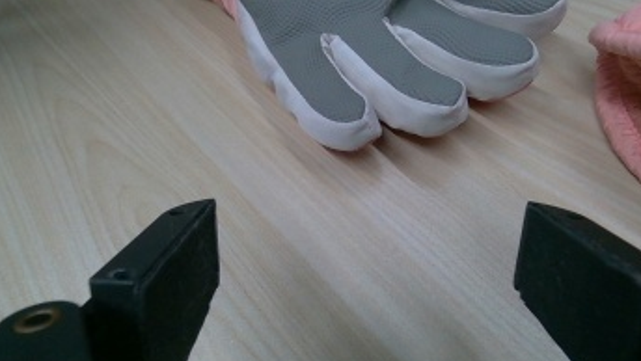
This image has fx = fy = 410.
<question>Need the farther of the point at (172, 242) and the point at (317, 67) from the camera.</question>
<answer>point at (317, 67)</answer>
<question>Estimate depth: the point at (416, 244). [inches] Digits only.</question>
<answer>5.7</answer>
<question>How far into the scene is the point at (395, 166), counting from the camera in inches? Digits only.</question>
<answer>6.4</answer>
